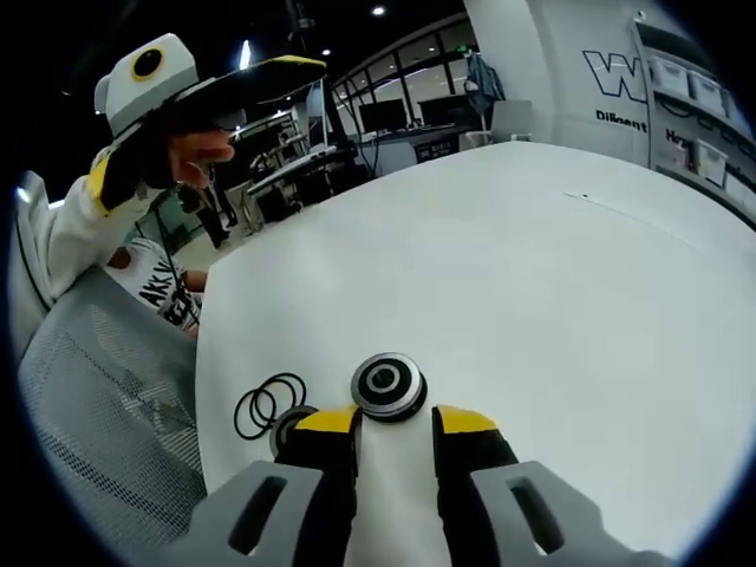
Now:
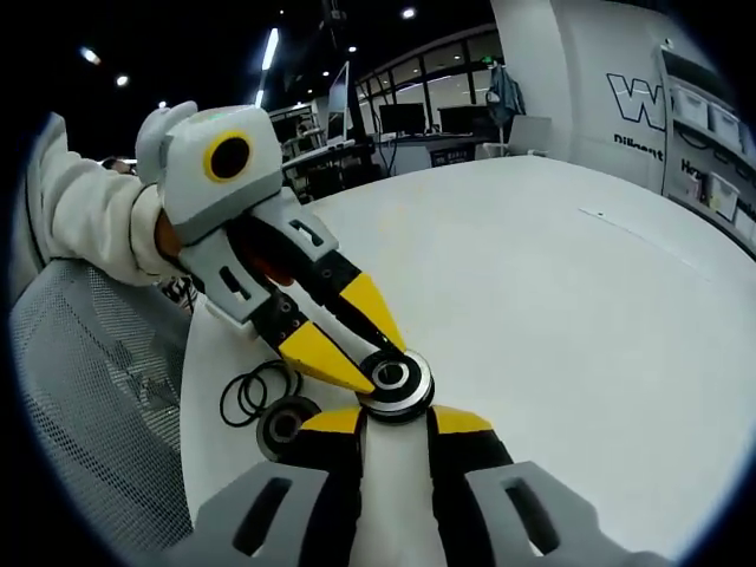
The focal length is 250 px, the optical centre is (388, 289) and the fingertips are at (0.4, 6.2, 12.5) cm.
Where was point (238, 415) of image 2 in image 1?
[251, 428]
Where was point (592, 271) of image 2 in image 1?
[579, 256]
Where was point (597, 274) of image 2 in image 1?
[584, 259]
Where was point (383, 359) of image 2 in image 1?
[376, 364]
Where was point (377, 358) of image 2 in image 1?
[370, 364]
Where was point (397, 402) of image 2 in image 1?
[391, 404]
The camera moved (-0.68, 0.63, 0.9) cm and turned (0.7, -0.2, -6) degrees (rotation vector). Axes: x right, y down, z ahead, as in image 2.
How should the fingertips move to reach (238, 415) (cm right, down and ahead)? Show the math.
Match in image 1: (251, 428)
Lens distortion: too large to triangulate
Depth by eye ≈ 13.1 cm
Right of the camera ≈ -10.2 cm
Down from the camera ≈ 8.5 cm
Offset = (right, down, depth) - fingertips = (-10.2, 8.5, 13.1) - (0.4, 6.2, 12.5) = (-10.6, 2.3, 0.6) cm
Between the fingers? no
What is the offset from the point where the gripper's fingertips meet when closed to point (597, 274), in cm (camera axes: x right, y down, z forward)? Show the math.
Match in image 1: (584, 259)
Lens distortion: too large to triangulate
Depth by eye ≈ 18.2 cm
Right of the camera ≈ 20.5 cm
Down from the camera ≈ -1.5 cm
Offset = (right, down, depth) - fingertips = (20.5, -1.5, 18.2) - (0.4, 6.2, 12.5) = (20.1, -7.7, 5.7) cm
Between the fingers? no
